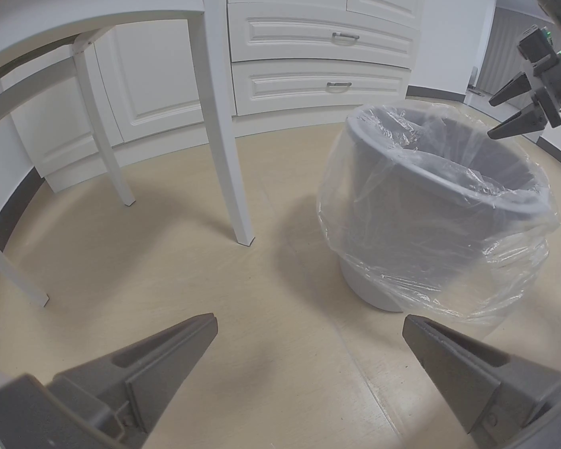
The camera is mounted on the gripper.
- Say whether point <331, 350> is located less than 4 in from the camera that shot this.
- No.
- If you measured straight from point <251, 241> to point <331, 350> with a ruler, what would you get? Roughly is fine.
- 9 in.
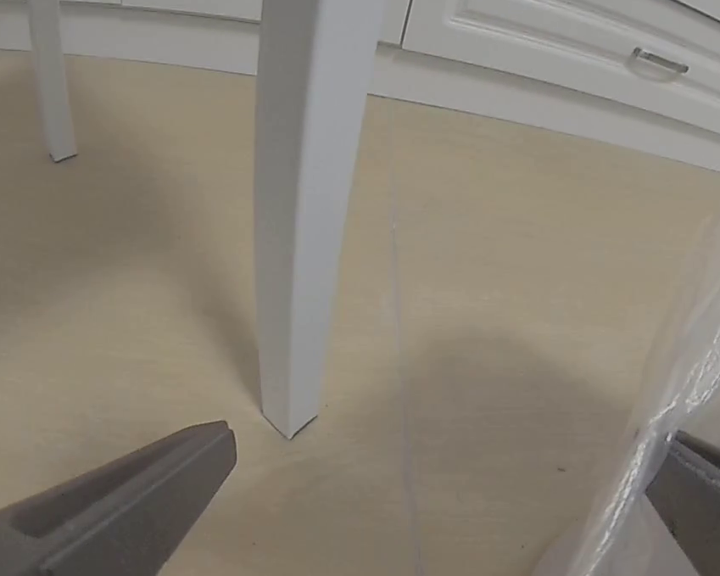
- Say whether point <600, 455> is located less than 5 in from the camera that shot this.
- No.
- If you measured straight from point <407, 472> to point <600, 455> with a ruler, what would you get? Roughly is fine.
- 6 in.
